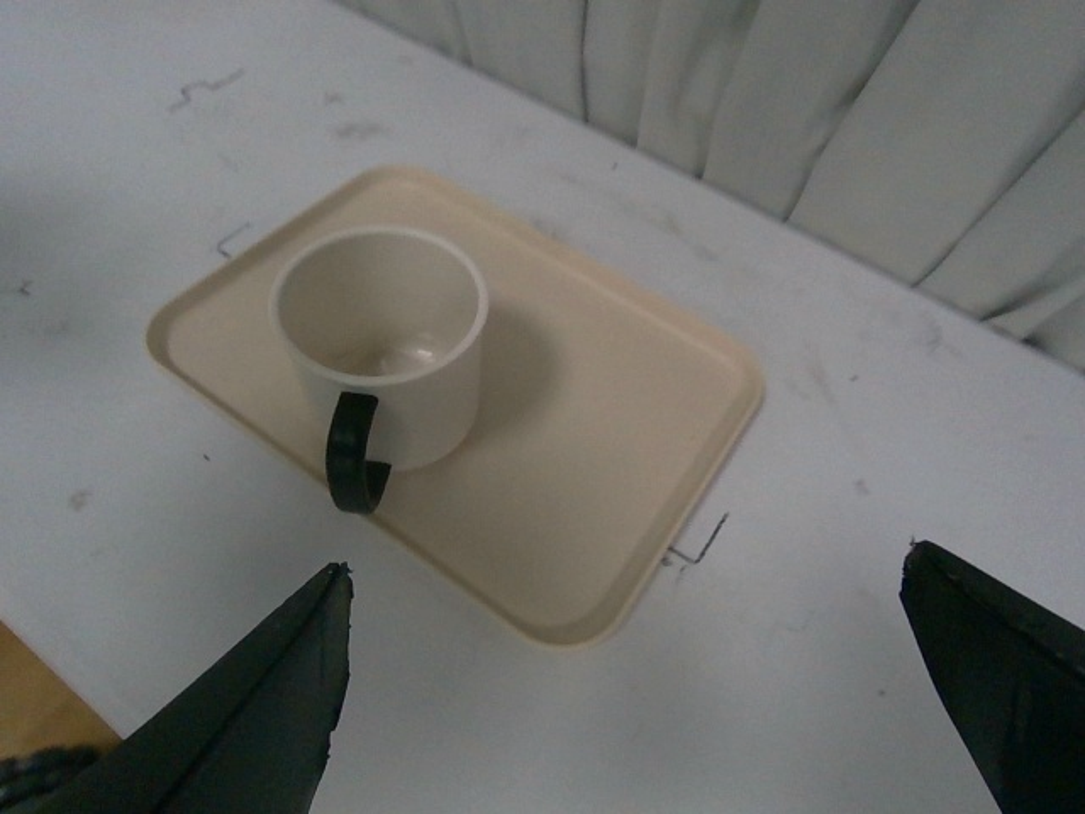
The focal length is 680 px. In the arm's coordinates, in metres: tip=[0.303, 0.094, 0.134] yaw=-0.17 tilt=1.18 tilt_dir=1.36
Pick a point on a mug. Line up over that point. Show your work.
Mug: at (378, 309)
Going straight down, the gripper lands at: (498, 795)
Offset right in the image ≈ -0.080 m
Offset up in the image ≈ 0.222 m
Image right, in the arm's axes = (cos(yaw), sin(yaw)) = (cos(-0.17), sin(-0.17)) = (0.986, -0.169)
Image up, in the arm's axes = (-sin(yaw), cos(yaw)) = (0.169, 0.986)
Move = offset right · image right + offset up · image up = -0.080 · (0.986, -0.169) + 0.222 · (0.169, 0.986) = (-0.041, 0.232) m
Target = tip + move = (0.303, 0.094) + (-0.041, 0.232) = (0.262, 0.326) m
Distance to move = √((-0.041)² + 0.232²) = 0.236 m
Lined up before the move (within 0.02 m)? 0.236 ≥ 0.02, so no
